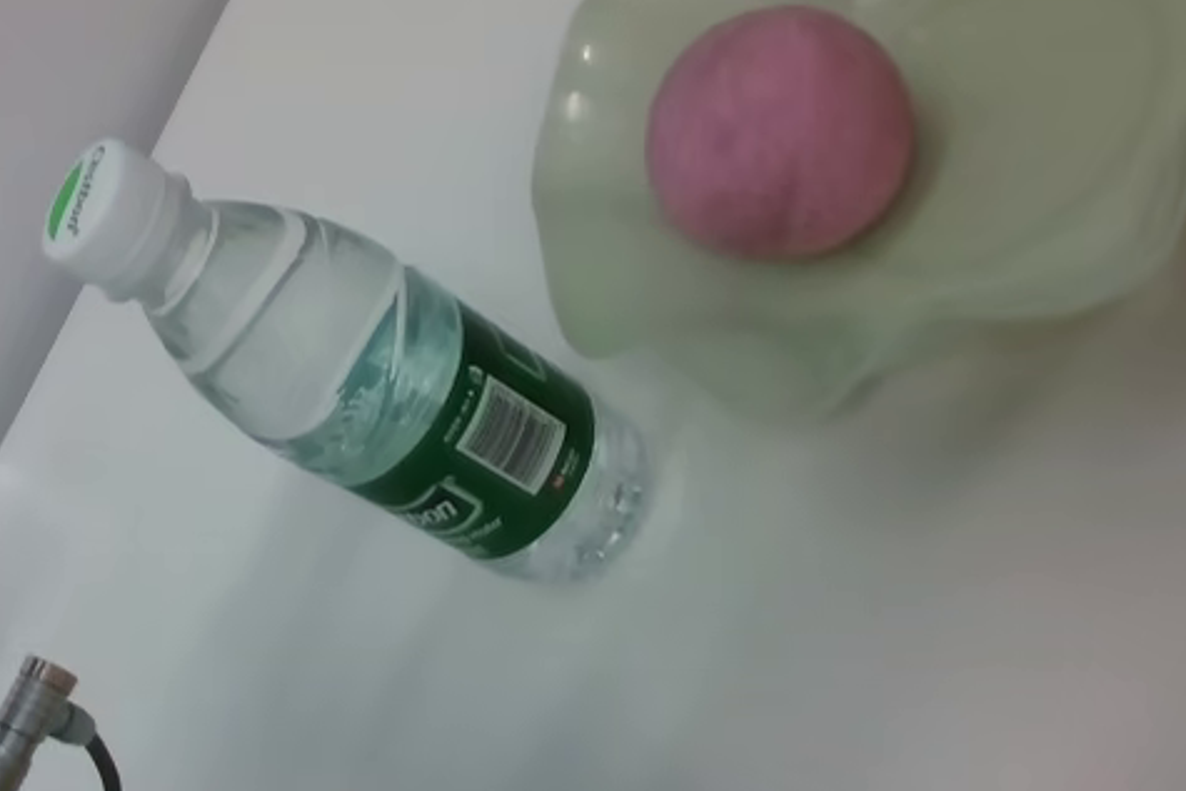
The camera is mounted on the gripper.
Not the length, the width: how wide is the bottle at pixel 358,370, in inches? 2.3 in
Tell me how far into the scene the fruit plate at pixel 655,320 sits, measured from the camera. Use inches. 15.3 in
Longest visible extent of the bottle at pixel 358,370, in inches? 7.1 in
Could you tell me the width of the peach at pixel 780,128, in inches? 2.6 in
